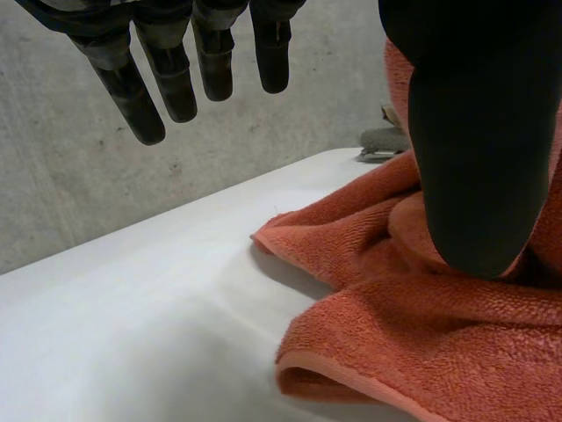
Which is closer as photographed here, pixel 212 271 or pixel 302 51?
pixel 212 271

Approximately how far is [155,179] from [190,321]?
0.431 meters

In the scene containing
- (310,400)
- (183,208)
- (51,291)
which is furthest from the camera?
(183,208)

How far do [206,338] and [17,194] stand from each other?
1.475 ft

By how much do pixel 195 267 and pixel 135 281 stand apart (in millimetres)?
68

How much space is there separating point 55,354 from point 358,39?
1000mm

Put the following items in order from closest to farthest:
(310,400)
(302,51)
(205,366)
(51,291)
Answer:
(310,400) → (205,366) → (51,291) → (302,51)

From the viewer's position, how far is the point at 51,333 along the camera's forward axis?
0.314 m

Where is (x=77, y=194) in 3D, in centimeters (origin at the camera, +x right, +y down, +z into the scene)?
(-33.9, -3.2, 56.8)

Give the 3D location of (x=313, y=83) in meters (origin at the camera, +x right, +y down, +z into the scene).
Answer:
(0.082, -0.334, 0.877)

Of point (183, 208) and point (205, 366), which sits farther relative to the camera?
point (183, 208)

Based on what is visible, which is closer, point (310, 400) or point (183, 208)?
point (310, 400)

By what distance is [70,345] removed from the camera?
0.287 metres

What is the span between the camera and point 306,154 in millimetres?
888

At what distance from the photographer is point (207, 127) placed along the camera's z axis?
2.313 feet

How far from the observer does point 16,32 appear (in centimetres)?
49.5

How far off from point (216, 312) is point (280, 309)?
56 millimetres

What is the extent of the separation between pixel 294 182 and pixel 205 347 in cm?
43.6

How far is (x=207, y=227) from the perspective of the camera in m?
0.510

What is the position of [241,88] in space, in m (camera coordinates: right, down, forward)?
(-0.088, -0.272, 0.744)

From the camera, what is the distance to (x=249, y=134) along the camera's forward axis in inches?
30.41

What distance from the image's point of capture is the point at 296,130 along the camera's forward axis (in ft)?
2.818

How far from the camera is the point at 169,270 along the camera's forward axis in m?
0.392
